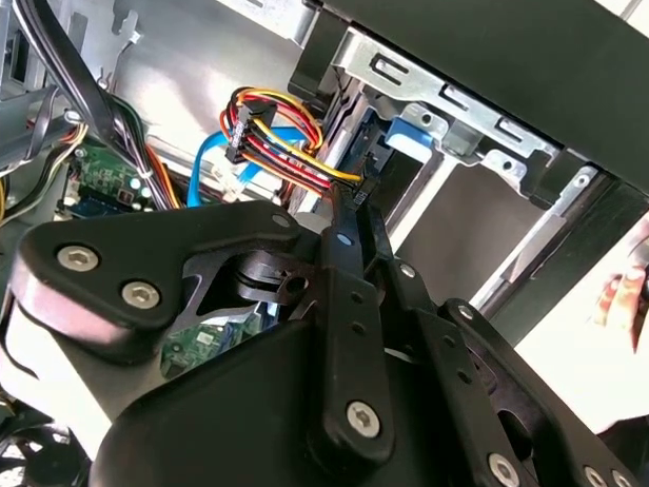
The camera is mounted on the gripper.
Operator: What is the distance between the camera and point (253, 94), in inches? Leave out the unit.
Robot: 6.7
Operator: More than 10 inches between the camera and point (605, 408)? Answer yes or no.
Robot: yes
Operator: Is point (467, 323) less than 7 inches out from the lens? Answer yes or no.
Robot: yes
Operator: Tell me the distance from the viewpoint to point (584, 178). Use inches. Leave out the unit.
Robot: 5.7
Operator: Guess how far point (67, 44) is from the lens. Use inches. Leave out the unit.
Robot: 6.5
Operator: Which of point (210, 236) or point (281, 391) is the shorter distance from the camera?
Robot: point (281, 391)
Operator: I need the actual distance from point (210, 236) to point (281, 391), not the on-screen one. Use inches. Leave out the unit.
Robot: 1.5
